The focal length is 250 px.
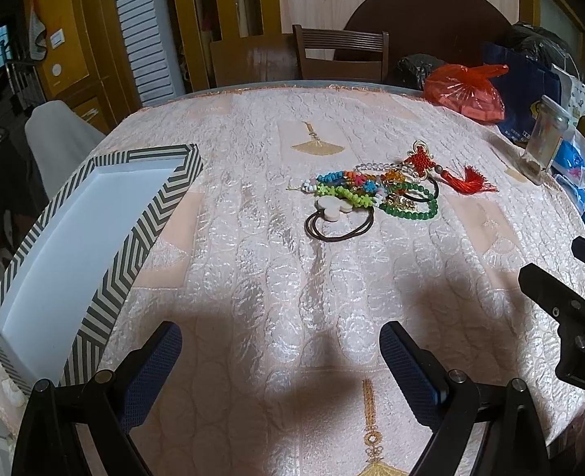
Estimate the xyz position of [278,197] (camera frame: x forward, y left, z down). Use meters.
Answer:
(0.267, 0.015, -0.043)

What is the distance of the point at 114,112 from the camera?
87.0 centimetres

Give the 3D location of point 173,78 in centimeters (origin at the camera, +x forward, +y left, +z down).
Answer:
(92.4, 54.7, -76.8)

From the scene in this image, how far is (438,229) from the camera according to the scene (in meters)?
0.234

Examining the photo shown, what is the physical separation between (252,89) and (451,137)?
18.57 inches

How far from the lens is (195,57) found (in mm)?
840

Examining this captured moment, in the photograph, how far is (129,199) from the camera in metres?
0.277

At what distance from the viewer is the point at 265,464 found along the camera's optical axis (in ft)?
0.359

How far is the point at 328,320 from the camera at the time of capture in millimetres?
177

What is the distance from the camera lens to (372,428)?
12.3 cm

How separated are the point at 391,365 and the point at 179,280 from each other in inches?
7.03

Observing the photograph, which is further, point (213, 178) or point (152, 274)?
point (213, 178)

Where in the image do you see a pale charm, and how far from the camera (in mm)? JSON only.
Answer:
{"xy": [332, 205], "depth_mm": 249}

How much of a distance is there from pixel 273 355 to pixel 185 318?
0.245 ft

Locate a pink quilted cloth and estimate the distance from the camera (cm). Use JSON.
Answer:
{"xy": [264, 289], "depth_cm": 19.5}

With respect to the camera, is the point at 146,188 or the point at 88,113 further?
the point at 88,113

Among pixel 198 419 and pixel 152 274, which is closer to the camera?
pixel 198 419

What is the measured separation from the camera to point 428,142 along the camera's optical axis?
0.364 metres

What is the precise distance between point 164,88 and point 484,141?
1239 mm
